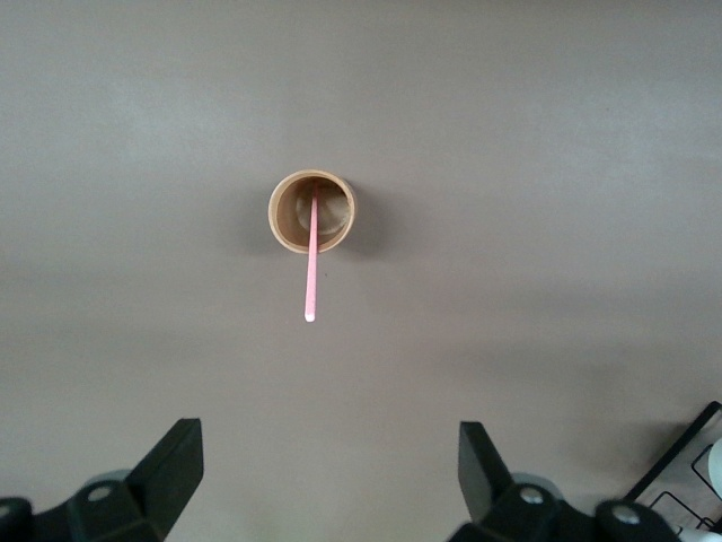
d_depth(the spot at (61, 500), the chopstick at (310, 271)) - 24.9 cm
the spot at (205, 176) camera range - 53.2 cm
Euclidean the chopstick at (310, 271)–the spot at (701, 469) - 60.1 cm
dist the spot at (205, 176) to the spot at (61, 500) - 52.0 cm
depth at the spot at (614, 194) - 52.4 cm
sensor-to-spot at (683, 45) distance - 49.0 cm
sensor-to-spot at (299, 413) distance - 59.1 cm
